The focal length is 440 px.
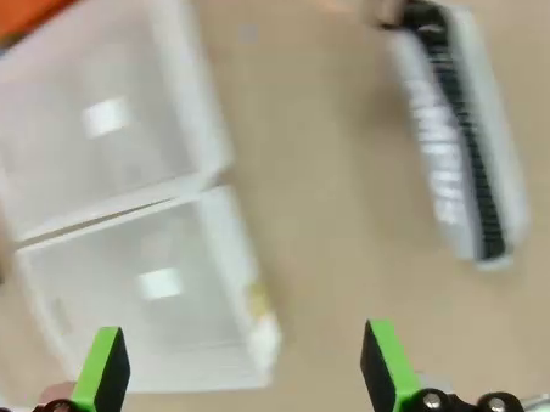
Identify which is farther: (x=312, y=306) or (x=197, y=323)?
(x=197, y=323)

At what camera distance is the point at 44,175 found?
0.524 meters

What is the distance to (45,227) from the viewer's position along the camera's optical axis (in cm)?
48.2

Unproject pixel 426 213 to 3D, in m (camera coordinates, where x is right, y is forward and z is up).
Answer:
(0.145, 0.407, -0.007)

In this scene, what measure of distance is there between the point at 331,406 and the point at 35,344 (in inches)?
19.73

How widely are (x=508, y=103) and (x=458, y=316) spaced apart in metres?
0.218

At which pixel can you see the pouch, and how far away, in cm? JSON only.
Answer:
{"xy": [458, 139], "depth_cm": 29.4}

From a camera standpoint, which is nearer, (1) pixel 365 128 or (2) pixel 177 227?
(1) pixel 365 128

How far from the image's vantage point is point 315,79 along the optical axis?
0.403 meters

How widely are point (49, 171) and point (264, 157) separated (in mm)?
298

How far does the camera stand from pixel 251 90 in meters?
0.425

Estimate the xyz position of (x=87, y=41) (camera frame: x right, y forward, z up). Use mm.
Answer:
(-217, 460, 193)

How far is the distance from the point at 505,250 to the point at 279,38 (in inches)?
10.90

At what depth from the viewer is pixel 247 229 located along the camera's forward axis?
1.537 ft

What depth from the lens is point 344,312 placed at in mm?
463

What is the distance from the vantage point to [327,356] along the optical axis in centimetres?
48.5

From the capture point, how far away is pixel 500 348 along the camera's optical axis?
421mm

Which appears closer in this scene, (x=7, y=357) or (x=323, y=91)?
(x=323, y=91)
